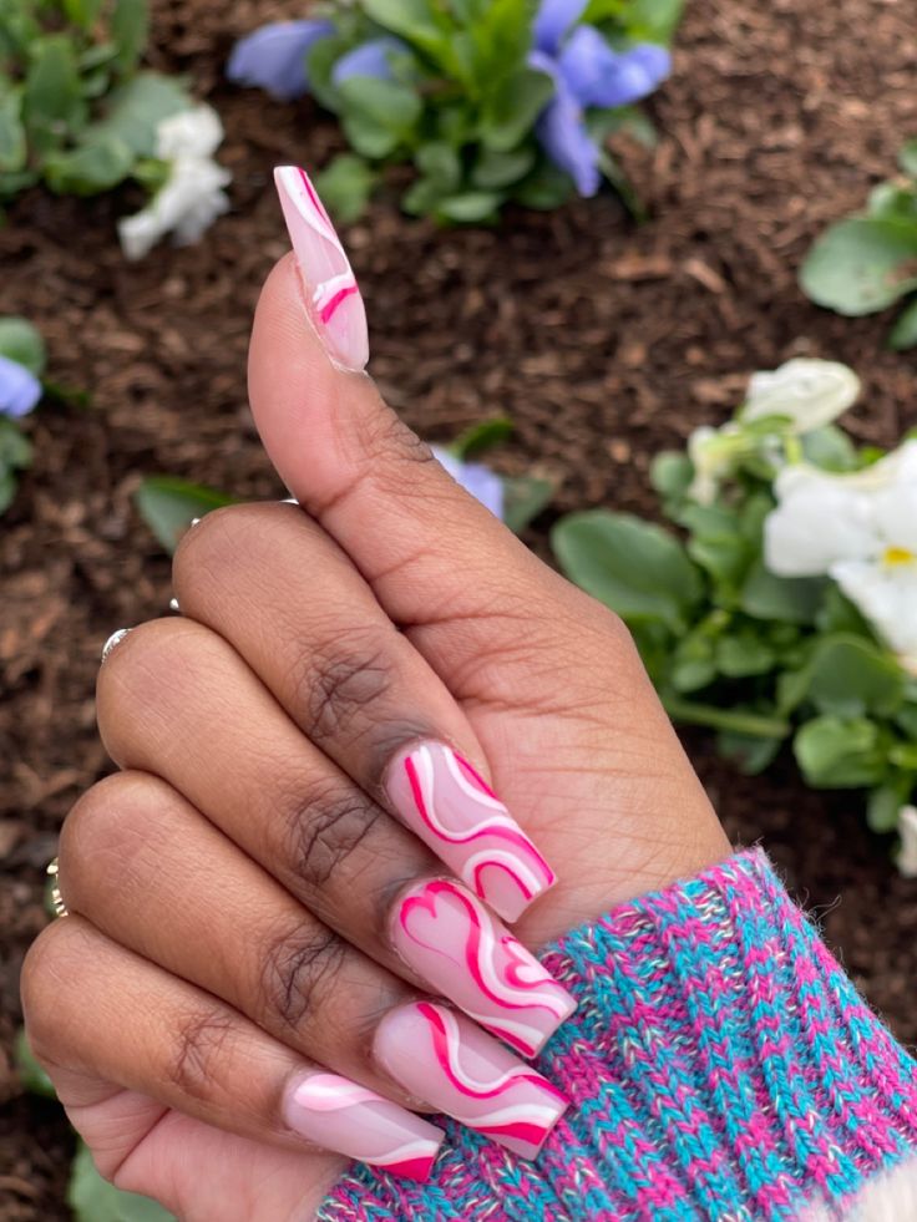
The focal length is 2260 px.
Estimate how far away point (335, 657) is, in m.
0.31
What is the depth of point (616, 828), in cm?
32.6
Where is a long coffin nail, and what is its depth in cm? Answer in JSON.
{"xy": [324, 270], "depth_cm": 30.5}
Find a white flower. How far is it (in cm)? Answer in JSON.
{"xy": [181, 184], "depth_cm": 52.5}
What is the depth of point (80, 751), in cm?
47.1
